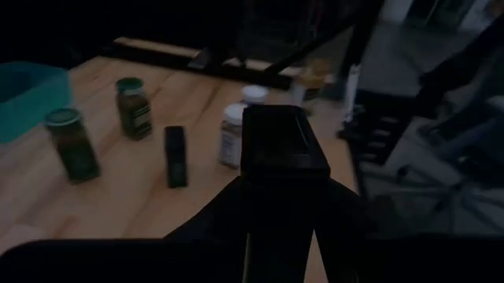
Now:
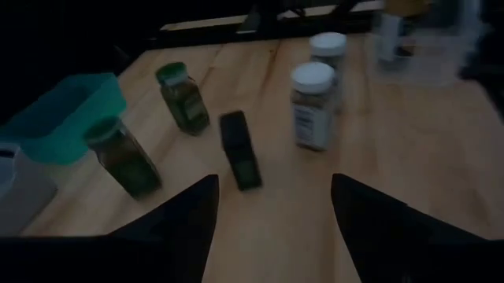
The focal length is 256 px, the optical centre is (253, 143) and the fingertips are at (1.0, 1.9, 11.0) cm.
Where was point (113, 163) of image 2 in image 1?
[66, 146]
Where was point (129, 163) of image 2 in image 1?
[78, 149]
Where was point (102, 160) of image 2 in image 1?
[55, 142]
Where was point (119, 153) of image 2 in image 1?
[73, 139]
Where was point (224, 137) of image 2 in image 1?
[167, 142]
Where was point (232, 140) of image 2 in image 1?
[173, 145]
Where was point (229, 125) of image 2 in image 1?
[172, 134]
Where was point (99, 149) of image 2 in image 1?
[57, 132]
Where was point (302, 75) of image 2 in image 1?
[233, 111]
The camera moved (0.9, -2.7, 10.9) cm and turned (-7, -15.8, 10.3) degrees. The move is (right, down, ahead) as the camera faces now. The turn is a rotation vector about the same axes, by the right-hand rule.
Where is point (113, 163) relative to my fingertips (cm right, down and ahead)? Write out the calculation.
Match in image 1: (66, 146)
Lens distortion: small
Without the rotation = (66, 146) rotated by (7, 15.8, -10.3) degrees = (158, 139)
Disparity in x = 158 - 113 = 45 px
Pixels from centre = 158 - 253 = -95 px
Depth = (focal length × move right - pixels from centre × move ahead) / disparity = (256 × 0.9 - (-95) × 10.9) / 45 = (230.4 - (-1035.5)) / 45 = 1265.9 / 45 = 28.1 cm
Right of the camera ≈ -15.5 cm
Down from the camera ≈ 2.2 cm
Offset = (right, down, depth) - fingertips = (-15.5, 2.2, 28.1) - (1.0, 1.9, 11.0) = (-16.5, 0.3, 17.1) cm
Is that point where the fingertips would close? no
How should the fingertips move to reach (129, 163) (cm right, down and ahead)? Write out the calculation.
Match in image 1: (78, 149)
Lens distortion: small
Without the rotation = (78, 149) rotated by (7, 15.8, -10.3) degrees = (168, 140)
Disparity in x = 168 - 129 = 39 px
Pixels from centre = 168 - 253 = -85 px
Depth = (focal length × move right - pixels from centre × move ahead) / disparity = (256 × 0.9 - (-85) × 10.9) / 39 = (230.4 - (-926.5)) / 39 = 1156.9 / 39 = 29.7 cm
Right of the camera ≈ -14.6 cm
Down from the camera ≈ 2.3 cm
Offset = (right, down, depth) - fingertips = (-14.6, 2.3, 29.7) - (1.0, 1.9, 11.0) = (-15.6, 0.4, 18.7) cm
Is that point where the fingertips would close? no
